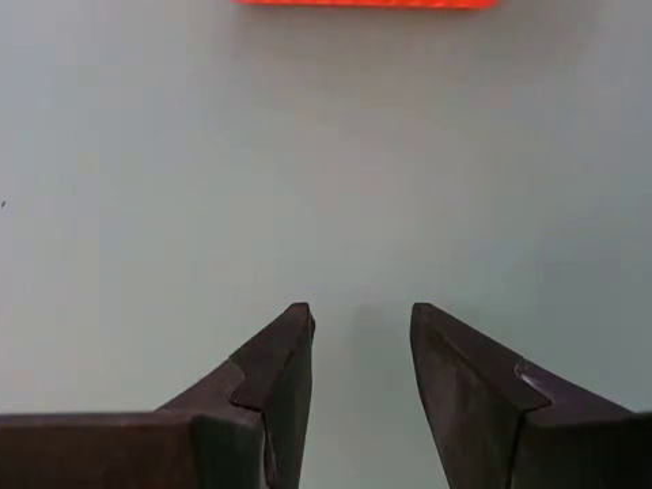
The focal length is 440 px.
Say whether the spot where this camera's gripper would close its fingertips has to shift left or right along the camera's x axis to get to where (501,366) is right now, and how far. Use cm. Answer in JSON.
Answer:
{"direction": "right", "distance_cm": 2.0}

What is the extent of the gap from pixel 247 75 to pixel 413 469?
0.136 m

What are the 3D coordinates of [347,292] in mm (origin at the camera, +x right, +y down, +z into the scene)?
(6, 15, 137)

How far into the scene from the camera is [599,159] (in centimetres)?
11.8

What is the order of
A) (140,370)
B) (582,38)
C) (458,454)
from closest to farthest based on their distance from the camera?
(458,454), (582,38), (140,370)

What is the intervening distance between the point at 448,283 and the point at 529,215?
2.9 centimetres

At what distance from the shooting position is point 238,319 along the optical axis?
14.8 centimetres

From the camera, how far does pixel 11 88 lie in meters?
0.182

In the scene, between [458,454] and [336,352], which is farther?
[336,352]

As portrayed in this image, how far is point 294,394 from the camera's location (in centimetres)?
7.8

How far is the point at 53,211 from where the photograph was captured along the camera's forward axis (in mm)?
173

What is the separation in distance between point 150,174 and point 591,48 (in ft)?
0.476

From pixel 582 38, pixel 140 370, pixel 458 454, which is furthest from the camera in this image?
pixel 140 370

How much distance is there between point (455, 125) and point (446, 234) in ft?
0.105

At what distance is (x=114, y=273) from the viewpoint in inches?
6.42

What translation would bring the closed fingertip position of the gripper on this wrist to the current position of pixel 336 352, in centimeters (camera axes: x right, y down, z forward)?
(-0.6, 1.4, 2.8)

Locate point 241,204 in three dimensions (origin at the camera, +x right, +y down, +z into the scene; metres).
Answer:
(-0.029, -0.014, 0.149)

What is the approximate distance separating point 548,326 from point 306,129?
0.304ft

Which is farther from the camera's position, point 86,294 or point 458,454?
point 86,294

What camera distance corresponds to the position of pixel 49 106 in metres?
0.175

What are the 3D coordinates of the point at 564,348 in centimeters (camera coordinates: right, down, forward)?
(6.4, 2.8, 11.9)

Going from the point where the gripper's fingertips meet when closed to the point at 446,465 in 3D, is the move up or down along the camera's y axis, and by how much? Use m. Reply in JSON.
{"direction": "down", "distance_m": 0.023}

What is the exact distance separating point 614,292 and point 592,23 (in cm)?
7.3

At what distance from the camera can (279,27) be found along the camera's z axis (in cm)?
14.7

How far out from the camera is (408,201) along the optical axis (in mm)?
132

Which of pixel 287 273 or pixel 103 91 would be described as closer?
pixel 287 273

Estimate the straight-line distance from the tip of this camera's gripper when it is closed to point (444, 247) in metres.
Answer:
0.037
